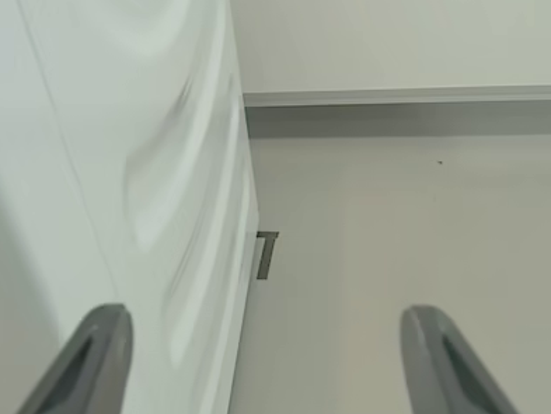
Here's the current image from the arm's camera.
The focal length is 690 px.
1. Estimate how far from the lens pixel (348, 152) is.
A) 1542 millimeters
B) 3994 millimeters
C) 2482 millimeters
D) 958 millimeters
D
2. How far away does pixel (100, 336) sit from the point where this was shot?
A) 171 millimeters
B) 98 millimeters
B
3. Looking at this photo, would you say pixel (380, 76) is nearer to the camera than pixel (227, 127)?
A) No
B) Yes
A
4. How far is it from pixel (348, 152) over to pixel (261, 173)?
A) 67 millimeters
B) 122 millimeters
B
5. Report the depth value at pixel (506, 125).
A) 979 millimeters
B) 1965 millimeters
A
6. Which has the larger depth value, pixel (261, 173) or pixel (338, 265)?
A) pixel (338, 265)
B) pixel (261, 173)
B
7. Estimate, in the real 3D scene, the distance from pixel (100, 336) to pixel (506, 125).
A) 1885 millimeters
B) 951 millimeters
B
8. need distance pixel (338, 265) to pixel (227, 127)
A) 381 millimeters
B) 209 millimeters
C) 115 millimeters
B
